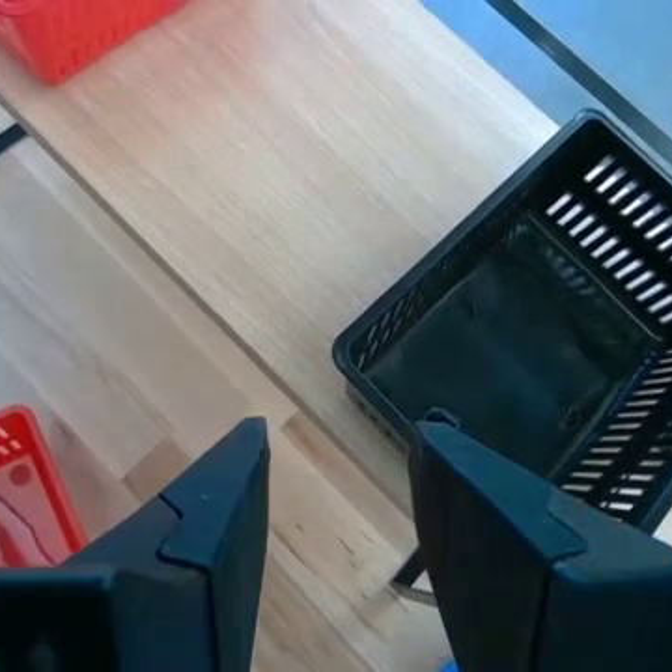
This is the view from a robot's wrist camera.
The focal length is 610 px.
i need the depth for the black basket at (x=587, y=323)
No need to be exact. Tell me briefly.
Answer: Maybe 27 centimeters.
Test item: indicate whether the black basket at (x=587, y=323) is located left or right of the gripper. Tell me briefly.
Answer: Hmm, right.
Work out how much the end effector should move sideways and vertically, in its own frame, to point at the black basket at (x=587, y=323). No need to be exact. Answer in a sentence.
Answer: The gripper should go 12 centimeters right and 3 centimeters down.
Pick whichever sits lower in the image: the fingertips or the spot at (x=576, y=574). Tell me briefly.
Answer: The spot at (x=576, y=574) is lower in the image.
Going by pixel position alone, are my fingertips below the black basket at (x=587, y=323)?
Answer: Yes.
